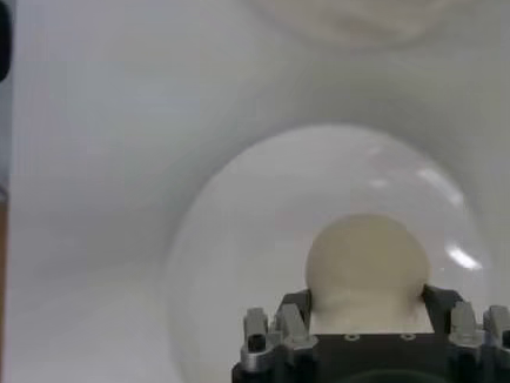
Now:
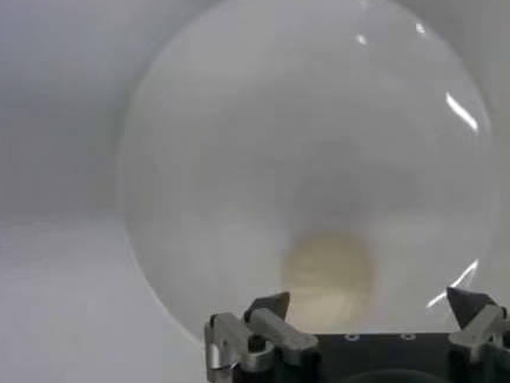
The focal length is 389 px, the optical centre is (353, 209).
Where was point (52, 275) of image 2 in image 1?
[101, 373]
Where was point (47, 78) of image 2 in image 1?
[111, 209]
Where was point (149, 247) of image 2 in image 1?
[183, 348]
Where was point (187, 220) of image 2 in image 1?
[215, 323]
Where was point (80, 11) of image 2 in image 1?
[140, 156]
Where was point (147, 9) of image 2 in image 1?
[192, 151]
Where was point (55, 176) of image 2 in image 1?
[111, 289]
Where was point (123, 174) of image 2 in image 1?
[166, 287]
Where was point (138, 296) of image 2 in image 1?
out of view
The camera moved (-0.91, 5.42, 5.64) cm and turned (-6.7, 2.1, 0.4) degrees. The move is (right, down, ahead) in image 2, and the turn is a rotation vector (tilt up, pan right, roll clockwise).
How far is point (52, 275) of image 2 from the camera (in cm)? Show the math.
Match in image 1: (101, 373)
Lens distortion: small
Corrected for the turn = (101, 373) rotated by (6.7, -2.1, -0.4) degrees = (92, 327)
Shift in y = 327 - 275 = 52 px
Pixels from centre = 327 - 209 = 118 px
Depth = (focal length · move down - pixels from centre · move ahead) / shift = (389 · 5.42 - 118 · 5.64) / 52 = (2108.38 - 665.52) / 52 = 1442.86 / 52 = 27.7 cm
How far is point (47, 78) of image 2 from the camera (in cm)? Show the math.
Match in image 1: (111, 209)
Lens distortion: small
Corrected for the turn = (111, 209) rotated by (6.7, -2.1, -0.4) degrees = (89, 165)
Shift in y = 165 - 78 = 87 px
Pixels from centre = 165 - 209 = -44 px
Depth = (focal length · move down - pixels from centre · move ahead) / shift = (389 · 5.42 - (-44) · 5.64) / 87 = (2108.38 - (-248.16)) / 87 = 2356.54 / 87 = 27.1 cm
